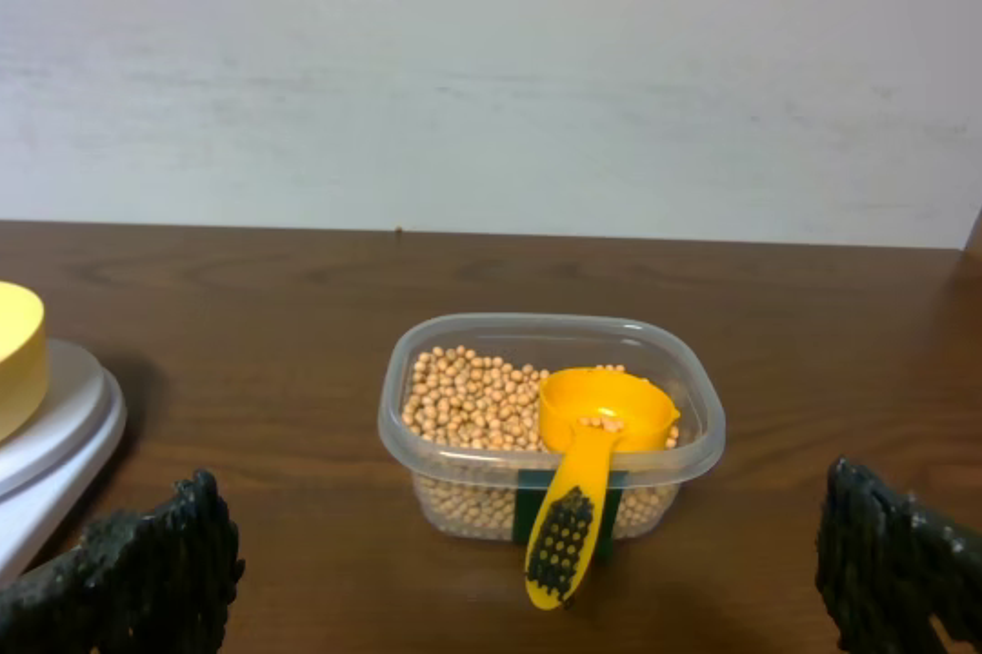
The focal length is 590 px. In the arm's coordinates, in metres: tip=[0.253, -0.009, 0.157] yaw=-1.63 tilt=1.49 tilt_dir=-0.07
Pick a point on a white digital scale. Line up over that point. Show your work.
White digital scale: at (6, 493)
Spot straight below the gripper: below the image
Error right in the image ≈ -0.225 m
Error up in the image ≈ 0.127 m
Image right, in the arm's axes = (cos(yaw), sin(yaw)) = (cos(-1.63), sin(-1.63)) = (-0.059, -0.998)
Image up, in the arm's axes = (-sin(yaw), cos(yaw)) = (0.998, -0.059)
Move = error right · image right + error up · image up = -0.225 · (-0.059, -0.998) + 0.127 · (0.998, -0.059) = (0.140, 0.217) m
New position = tip + move = (0.253, -0.009) + (0.140, 0.217) = (0.393, 0.208) m
Distance to move = √(0.140² + 0.217²) = 0.258 m
Lined up before the move (within 0.02 m)? 0.258 ≥ 0.02, so no
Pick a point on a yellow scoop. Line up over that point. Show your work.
Yellow scoop: at (621, 402)
Spot straight below the gripper: below the image
Error right in the image ≈ 0.059 m
Error up in the image ≈ 0.181 m
Image right, in the arm's axes = (cos(yaw), sin(yaw)) = (cos(-1.63), sin(-1.63)) = (-0.059, -0.998)
Image up, in the arm's axes = (-sin(yaw), cos(yaw)) = (0.998, -0.059)
Move = error right · image right + error up · image up = 0.059 · (-0.059, -0.998) + 0.181 · (0.998, -0.059) = (0.177, -0.070) m
New position = tip + move = (0.253, -0.009) + (0.177, -0.070) = (0.430, -0.079) m
Distance to move = √(0.177² + (-0.070)²) = 0.190 m
Lined up before the move (within 0.02 m)? 0.190 ≥ 0.02, so no
